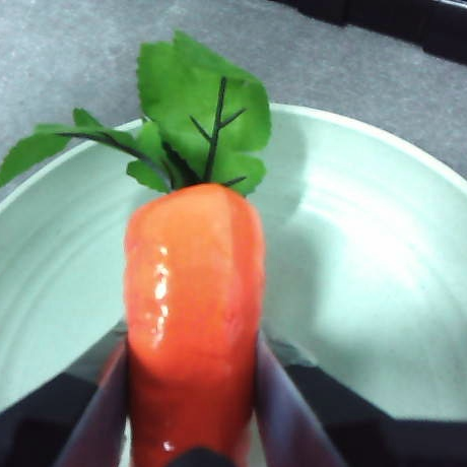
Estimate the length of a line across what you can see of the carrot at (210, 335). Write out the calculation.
True size ~ 3.2 cm
Edges: (128, 335), (256, 335)
Size in pixels = 256 - 128 = 128 px
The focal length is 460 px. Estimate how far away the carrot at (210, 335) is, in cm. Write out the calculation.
Depth = focal length * true size / size in pixels = 460 * 3.2 / 128 = 11.5 cm
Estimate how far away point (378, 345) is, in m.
0.144
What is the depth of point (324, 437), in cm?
7.9
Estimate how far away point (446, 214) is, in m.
0.142
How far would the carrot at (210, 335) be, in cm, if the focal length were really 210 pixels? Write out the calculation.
Depth = focal length * true size / size in pixels = 210 * 3.2 / 128 = 5.2 cm
